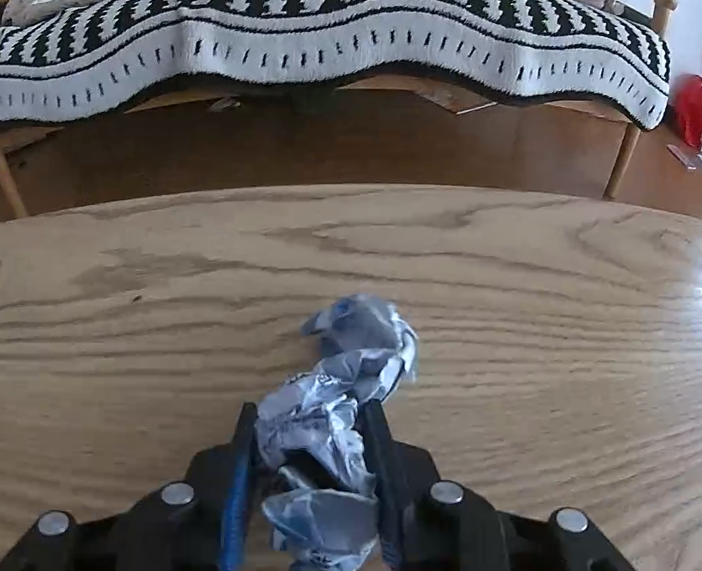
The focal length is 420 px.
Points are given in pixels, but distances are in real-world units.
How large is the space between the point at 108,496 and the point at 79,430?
0.03 meters

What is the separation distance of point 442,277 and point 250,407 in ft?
0.32

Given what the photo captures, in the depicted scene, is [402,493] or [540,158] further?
[540,158]

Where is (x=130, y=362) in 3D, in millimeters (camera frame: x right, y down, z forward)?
(-83, 29, 140)

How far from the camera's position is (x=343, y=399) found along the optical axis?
10.9 centimetres

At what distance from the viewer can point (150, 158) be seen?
3.536 feet

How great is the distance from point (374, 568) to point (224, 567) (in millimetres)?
60

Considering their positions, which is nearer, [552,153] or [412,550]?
[412,550]

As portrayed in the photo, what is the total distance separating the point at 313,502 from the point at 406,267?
0.11m

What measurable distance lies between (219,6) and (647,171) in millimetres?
1424

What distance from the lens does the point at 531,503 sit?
0.371 feet

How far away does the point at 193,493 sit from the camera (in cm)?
7.2

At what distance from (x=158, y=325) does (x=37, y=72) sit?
0.79 meters

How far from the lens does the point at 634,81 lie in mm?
684

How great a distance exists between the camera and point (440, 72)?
0.69 m

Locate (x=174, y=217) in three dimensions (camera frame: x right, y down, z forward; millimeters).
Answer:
(-88, -35, 194)

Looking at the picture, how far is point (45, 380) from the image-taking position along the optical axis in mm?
131

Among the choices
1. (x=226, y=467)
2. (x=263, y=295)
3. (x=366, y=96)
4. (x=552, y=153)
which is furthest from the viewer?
(x=366, y=96)

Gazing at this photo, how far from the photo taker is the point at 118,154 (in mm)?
1092

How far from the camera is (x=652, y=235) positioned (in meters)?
0.21

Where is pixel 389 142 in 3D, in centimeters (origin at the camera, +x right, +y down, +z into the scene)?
(11.3, -40.4, 113.4)

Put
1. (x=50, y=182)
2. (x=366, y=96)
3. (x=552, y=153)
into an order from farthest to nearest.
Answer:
(x=366, y=96), (x=552, y=153), (x=50, y=182)

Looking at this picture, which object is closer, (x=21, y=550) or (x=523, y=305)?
(x=21, y=550)
